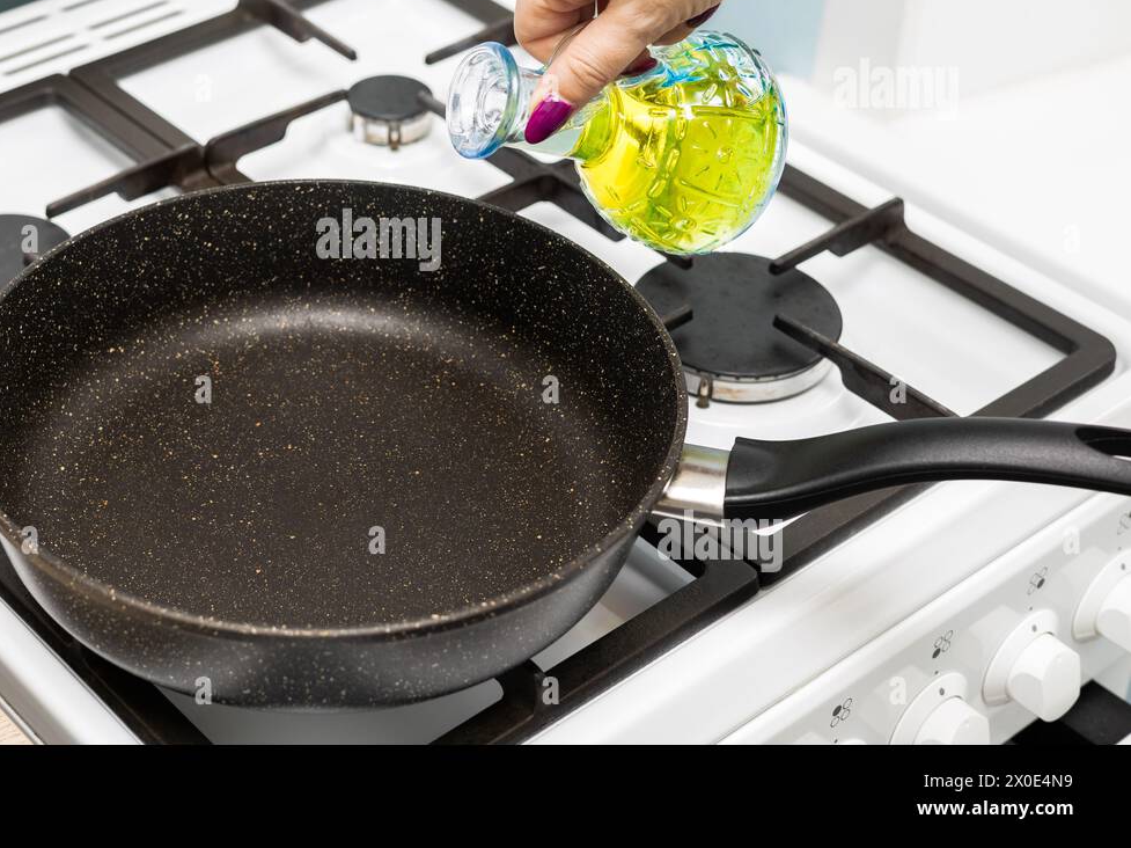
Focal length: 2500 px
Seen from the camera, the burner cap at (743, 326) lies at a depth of 112.0 centimetres.
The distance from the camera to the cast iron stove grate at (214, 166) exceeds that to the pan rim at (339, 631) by 33.5 centimetres.
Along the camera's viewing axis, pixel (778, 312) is 112.5 centimetres out.
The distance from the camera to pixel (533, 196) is 119.7 centimetres.
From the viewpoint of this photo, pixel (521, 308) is 111.0 centimetres away.
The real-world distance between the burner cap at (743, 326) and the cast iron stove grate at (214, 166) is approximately 26.6 centimetres.
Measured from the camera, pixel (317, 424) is 107.6 centimetres away.
